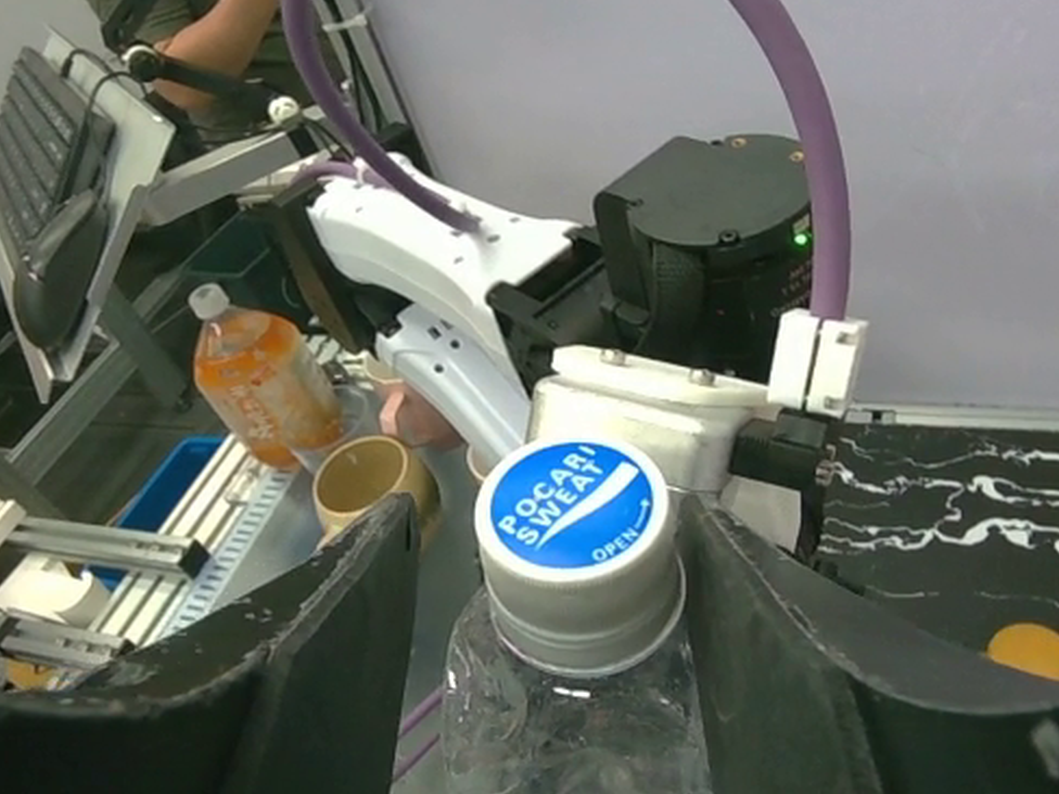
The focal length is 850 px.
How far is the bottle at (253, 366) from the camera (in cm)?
79.3
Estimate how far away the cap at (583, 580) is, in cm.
12.9
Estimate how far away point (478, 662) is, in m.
0.152
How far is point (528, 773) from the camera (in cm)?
14.9
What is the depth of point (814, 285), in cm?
16.8
